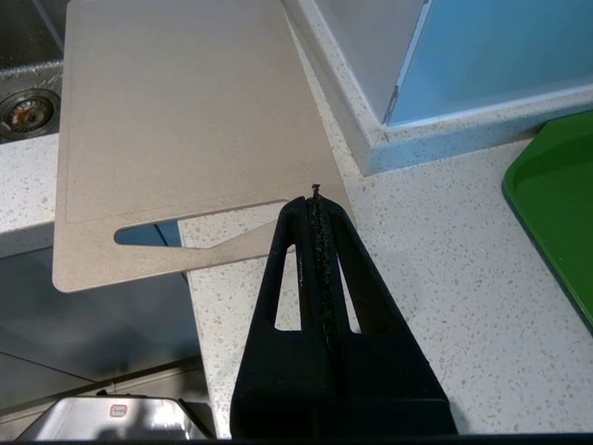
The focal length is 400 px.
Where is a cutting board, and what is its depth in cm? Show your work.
Location: (193, 138)
Edge pixels: (60, 145), (329, 145)
Apparent span = 329 - 60 = 269 px
Physical span ~ 24.8 cm
Distance = focal length * physical span / apparent span = 400 * 24.8 / 269 = 36.9 cm
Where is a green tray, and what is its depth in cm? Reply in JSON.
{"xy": [585, 177], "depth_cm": 35.6}
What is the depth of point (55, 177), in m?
0.354
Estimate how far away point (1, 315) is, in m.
0.485
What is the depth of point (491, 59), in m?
0.280
